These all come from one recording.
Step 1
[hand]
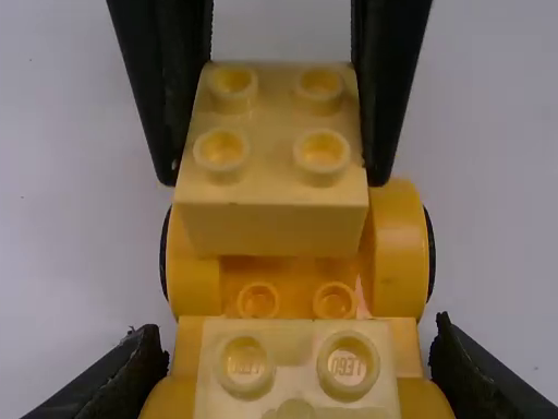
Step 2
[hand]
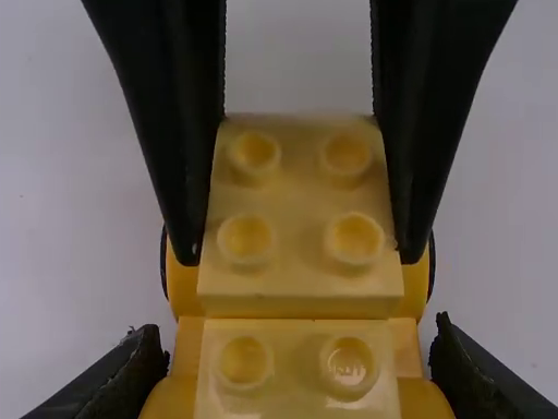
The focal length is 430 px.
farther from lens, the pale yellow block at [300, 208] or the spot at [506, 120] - the spot at [506, 120]
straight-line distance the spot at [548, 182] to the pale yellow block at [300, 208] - 4.0 inches
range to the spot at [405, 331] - 3.4 inches
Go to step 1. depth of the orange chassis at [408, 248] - 3.5 inches
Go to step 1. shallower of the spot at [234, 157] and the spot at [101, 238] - the spot at [234, 157]
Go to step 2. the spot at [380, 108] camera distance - 3.3 inches
